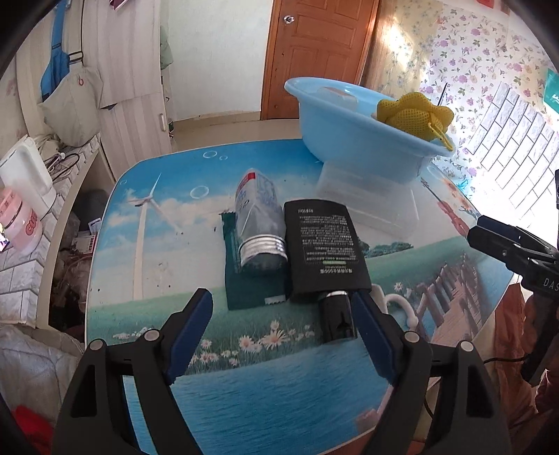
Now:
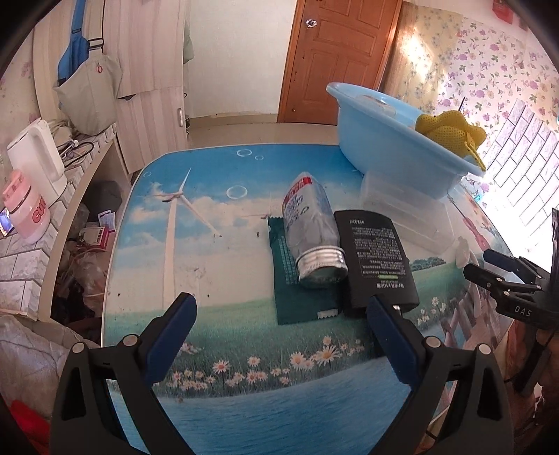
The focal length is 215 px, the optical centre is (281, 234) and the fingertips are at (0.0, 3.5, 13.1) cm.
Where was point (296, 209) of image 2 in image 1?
[240, 203]
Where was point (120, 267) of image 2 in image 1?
[99, 267]
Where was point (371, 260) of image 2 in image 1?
[317, 247]
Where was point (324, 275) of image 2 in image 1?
[263, 262]
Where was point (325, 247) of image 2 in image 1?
[262, 236]
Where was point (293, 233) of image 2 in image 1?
[238, 225]
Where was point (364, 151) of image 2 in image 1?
[323, 141]
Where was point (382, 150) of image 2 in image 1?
[338, 139]
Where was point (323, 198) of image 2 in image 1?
[266, 191]
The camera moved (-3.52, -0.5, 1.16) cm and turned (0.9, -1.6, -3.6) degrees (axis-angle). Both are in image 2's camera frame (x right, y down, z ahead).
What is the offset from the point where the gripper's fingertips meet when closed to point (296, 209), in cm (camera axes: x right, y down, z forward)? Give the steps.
In image 1: (240, 203)
Lens distortion: small
With the camera's turn undone = (240, 203) rotated by (-0.9, 1.6, 3.6) degrees = (248, 204)
Shift in x = 248 - 296 = -48 px
Pixels from centre = 248 - 281 = -33 px
Depth = (focal length * move right - pixels from centre * move ahead) / shift = (215 * (-3.52) - (-33) * 1.16) / (-48) = (-756.8 - (-38.28)) / (-48) = -718.52 / (-48) = 15.0 cm
Right of the camera = (x - centre x) * depth / focal length = (296 - 281) * 15.0 / 215 = 1.0 cm
Down from the camera = (y - centre y) * depth / focal length = (209 - 234) * 15.0 / 215 = -1.7 cm
Offset = (right, down, depth) - fingertips = (1.0, -1.7, 15.0) - (0.0, 3.5, 13.1) = (1.0, -5.2, 1.9) cm
Between the fingers? no
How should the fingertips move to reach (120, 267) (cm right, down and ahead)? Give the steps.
In image 1: (99, 267)
Lens distortion: too large to triangulate
Depth ≈ 14.0 cm
Right of the camera ≈ -13.4 cm
Down from the camera ≈ 2.7 cm
Offset = (right, down, depth) - fingertips = (-13.4, 2.7, 14.0) - (0.0, 3.5, 13.1) = (-13.4, -0.8, 0.9) cm
Between the fingers? no
